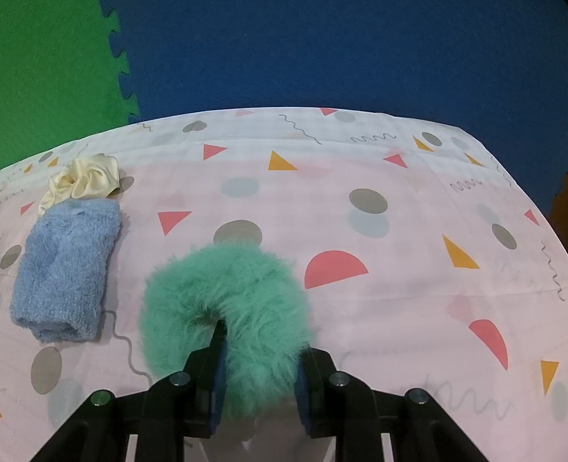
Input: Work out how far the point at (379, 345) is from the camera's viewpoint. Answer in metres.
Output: 0.12 metres
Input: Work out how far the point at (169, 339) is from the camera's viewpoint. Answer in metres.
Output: 0.10 metres
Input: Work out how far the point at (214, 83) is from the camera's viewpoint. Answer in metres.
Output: 0.32 metres
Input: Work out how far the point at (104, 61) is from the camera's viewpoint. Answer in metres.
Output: 0.27 metres
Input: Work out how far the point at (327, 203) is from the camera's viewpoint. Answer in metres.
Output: 0.20 metres
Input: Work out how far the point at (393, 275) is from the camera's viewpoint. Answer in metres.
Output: 0.15 metres
